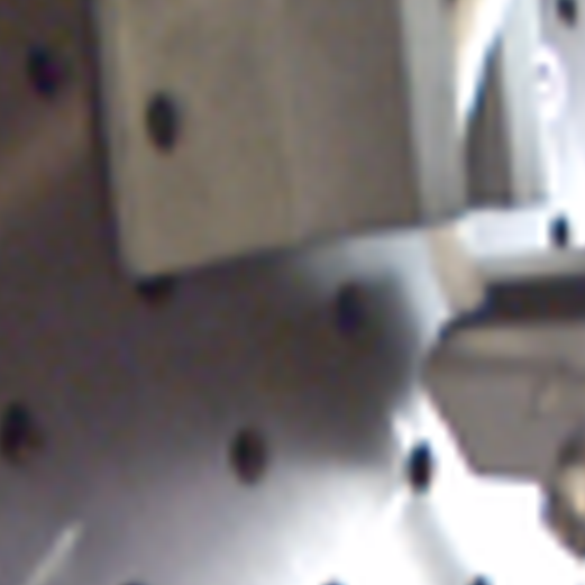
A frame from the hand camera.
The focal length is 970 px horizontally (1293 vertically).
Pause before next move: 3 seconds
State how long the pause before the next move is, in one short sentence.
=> The pause before the next move is 3 seconds.
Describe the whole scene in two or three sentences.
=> A blurry close-up shows a grey metallic-looking surface dotted with dark round holes. A flat, grey-beige plate with a hole in it hangs in from the top, and a grey angular part juts in from the right. Bright light washes out the lower right, while the left side is dimmer.
Could you estimate how far the point at 425,77 is from the camera? I need it in cm.
=> 11.9
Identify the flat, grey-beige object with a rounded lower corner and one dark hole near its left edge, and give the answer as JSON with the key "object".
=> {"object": "flat plate with a hole"}
How far from the point at 22,415 is the bracket at 287,95? I need it in cm.
=> 5.0
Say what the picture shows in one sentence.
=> The picture is a blurry close-up of flat and angular grey parts over a surface with many dark holes.
